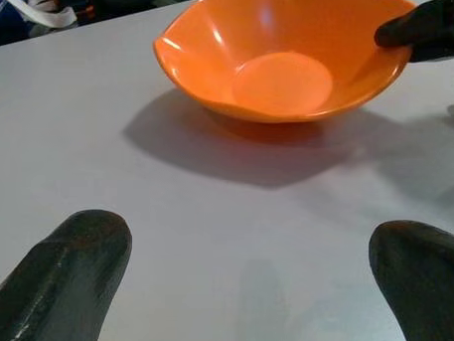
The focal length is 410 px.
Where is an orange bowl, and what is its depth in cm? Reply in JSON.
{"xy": [283, 47], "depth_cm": 37.4}
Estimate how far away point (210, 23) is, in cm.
35.8
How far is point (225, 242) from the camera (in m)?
0.235
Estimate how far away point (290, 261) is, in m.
0.218
